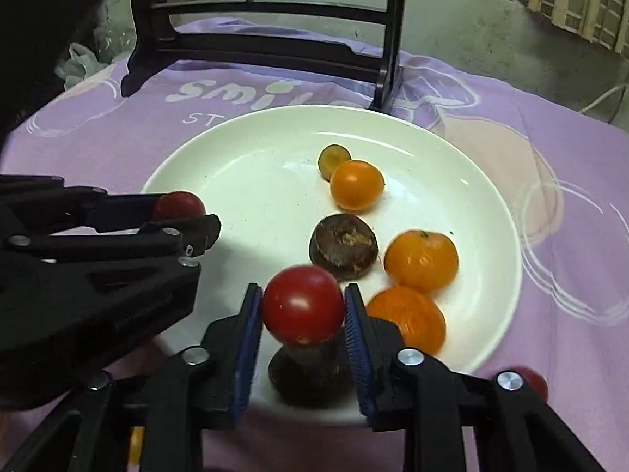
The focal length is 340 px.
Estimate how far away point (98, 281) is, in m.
0.07
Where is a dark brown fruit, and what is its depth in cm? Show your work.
Position in the image: (343, 244)
Endpoints: (316, 227), (372, 264)
Apparent size = √((372 − 316)² + (264 − 227)²) = 67 px
True size ≈ 4.0 cm
Depth = focal length × true size ÷ apparent size = 340 × 4.0 ÷ 67 = 20.3 cm
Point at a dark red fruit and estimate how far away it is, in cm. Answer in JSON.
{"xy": [179, 204], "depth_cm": 16.0}
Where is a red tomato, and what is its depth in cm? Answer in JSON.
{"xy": [303, 303], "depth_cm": 10.6}
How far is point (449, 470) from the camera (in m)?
0.04
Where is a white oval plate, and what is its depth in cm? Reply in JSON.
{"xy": [252, 168], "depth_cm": 27.3}
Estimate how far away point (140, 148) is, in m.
0.30
